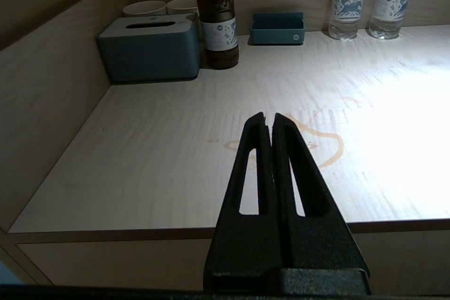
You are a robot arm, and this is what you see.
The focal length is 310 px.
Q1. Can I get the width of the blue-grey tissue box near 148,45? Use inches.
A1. Roughly 6.6 in.

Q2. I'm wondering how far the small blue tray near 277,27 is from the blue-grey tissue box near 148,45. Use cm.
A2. Roughly 29.6 cm.

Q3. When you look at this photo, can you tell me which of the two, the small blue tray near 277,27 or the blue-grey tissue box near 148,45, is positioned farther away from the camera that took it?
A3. The small blue tray.

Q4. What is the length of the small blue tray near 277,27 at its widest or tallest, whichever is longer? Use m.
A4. Roughly 0.118 m.

